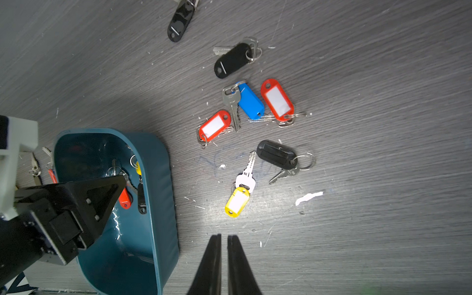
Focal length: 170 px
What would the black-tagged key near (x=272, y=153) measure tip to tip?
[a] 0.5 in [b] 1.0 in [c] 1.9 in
[c]
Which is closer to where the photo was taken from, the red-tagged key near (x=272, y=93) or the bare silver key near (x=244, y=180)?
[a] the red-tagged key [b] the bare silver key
[a]
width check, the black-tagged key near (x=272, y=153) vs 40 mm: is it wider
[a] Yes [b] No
[b]
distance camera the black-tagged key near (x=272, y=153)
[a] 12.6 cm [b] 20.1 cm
[b]
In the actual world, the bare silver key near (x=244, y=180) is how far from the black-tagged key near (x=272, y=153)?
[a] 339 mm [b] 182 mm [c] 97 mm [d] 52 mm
[d]
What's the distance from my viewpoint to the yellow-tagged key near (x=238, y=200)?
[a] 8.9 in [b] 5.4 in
[a]
